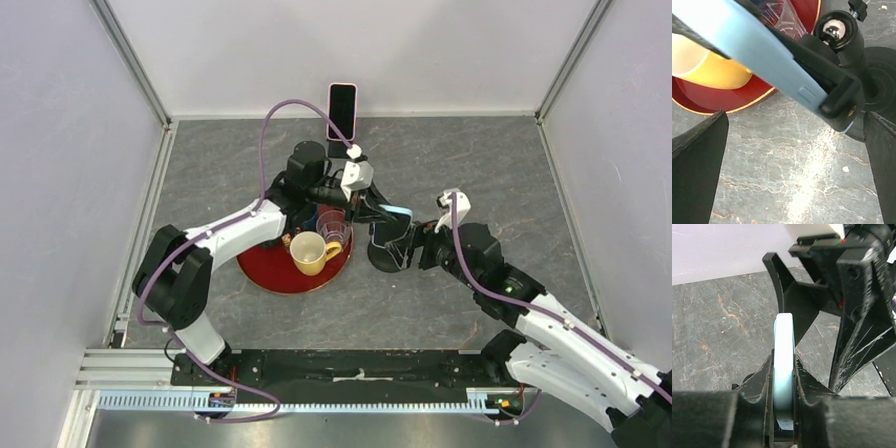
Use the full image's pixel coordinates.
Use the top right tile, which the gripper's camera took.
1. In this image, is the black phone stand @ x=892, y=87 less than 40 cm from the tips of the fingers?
Yes
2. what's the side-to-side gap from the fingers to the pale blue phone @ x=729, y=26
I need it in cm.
1.7 to the left
